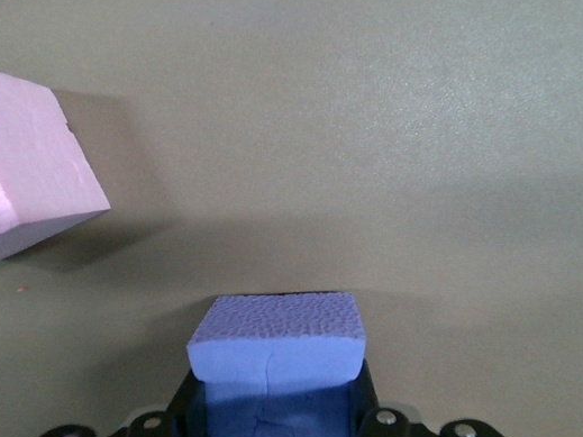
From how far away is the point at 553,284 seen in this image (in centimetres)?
20.1

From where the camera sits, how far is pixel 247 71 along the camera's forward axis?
0.195m

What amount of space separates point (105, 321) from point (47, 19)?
138 mm

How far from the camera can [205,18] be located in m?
0.194

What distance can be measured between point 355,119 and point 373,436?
13.4 cm

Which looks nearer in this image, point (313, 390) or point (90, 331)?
point (313, 390)

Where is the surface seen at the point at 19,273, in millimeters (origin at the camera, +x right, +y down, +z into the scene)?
(-125, 25, 204)

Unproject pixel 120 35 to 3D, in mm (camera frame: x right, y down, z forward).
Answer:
(-76, -82, 196)

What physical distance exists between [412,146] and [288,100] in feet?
0.198

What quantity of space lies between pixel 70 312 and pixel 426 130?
184 mm

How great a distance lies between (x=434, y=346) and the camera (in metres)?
0.206

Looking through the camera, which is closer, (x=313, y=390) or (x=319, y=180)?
(x=313, y=390)

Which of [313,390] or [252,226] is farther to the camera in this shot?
[252,226]

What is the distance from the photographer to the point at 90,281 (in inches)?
7.98

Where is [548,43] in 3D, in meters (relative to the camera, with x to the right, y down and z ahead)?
(0.116, -0.079, 0.190)

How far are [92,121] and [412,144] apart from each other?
0.478ft

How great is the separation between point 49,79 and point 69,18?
0.028m

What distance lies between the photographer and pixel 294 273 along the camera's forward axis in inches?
7.95

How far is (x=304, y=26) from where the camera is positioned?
0.193 metres

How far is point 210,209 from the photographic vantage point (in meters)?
0.200

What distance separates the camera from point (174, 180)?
0.200m
